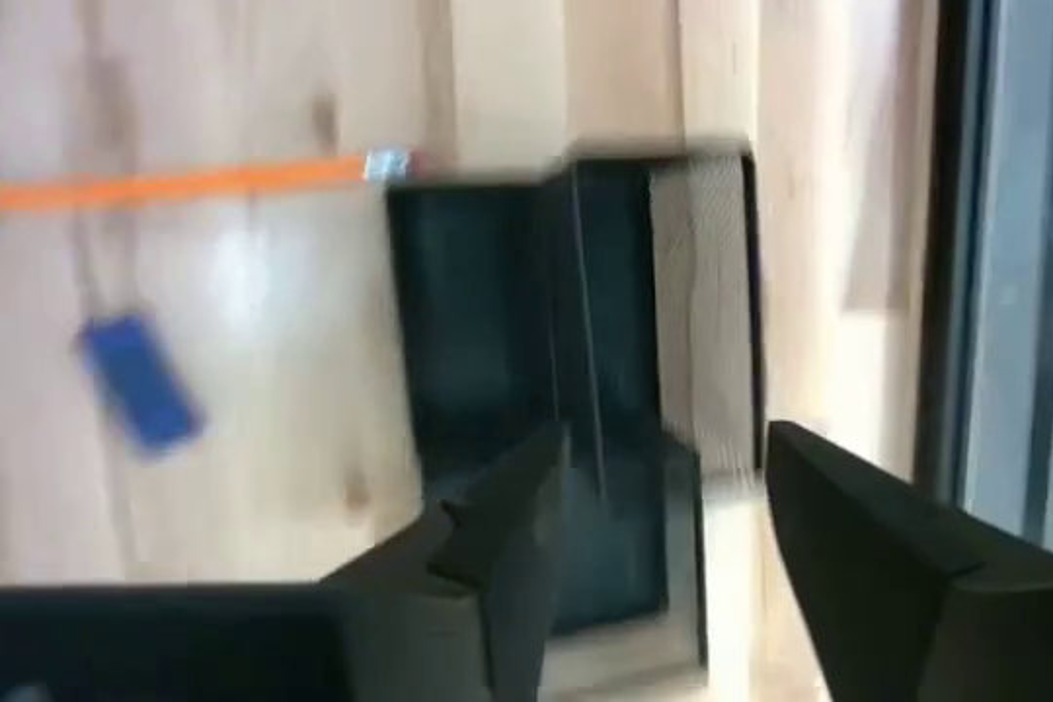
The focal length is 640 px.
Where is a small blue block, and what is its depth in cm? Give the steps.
Location: (127, 361)
Edges: (106, 320), (172, 444)
Span in pixels = sqrt((172 - 106)^2 + (444 - 320)^2) = 140 px
Actual span ≈ 5.2 cm
Distance from the camera = focal length * actual span / span in pixels = 640 * 5.2 / 140 = 23.8 cm
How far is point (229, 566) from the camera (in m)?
0.261
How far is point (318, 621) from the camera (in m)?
0.035
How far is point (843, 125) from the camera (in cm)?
32.1
